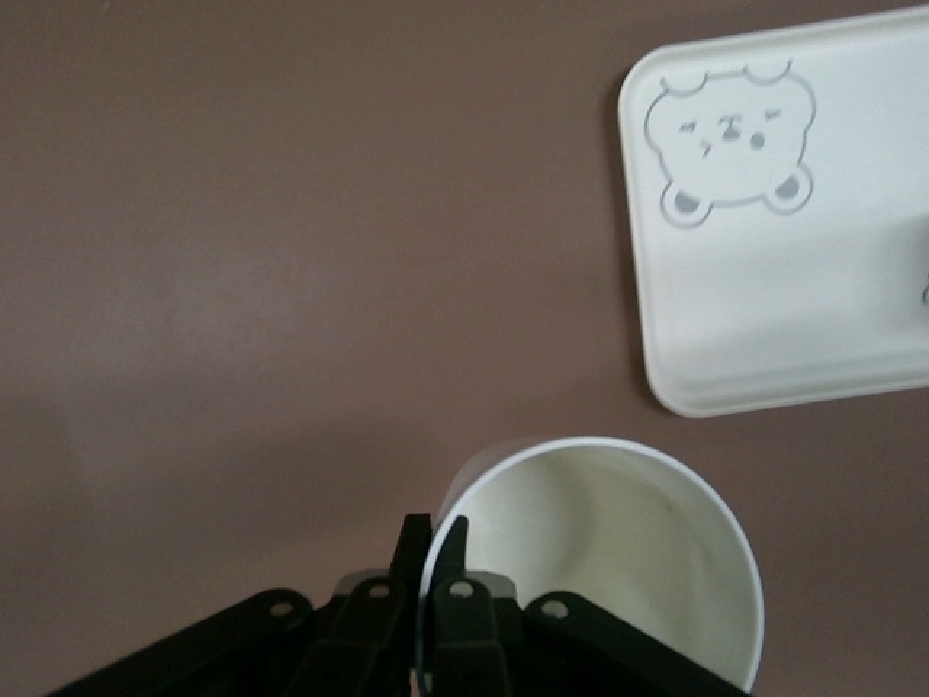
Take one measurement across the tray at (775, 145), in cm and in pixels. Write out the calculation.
True size ≈ 22.3 cm
Edges: (770, 33), (811, 399)
Size in pixels = √((811 - 770)² + (399 - 33)²) = 368 px
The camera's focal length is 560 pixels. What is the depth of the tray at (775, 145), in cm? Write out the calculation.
Distance from the camera = focal length · true size / size in pixels = 560 · 22.3 / 368 = 33.9 cm
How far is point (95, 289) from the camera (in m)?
0.357
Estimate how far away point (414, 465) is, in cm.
36.8
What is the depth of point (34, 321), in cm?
36.0
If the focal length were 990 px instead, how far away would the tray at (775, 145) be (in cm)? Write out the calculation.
Distance from the camera = focal length · true size / size in pixels = 990 · 22.3 / 368 = 60.0 cm
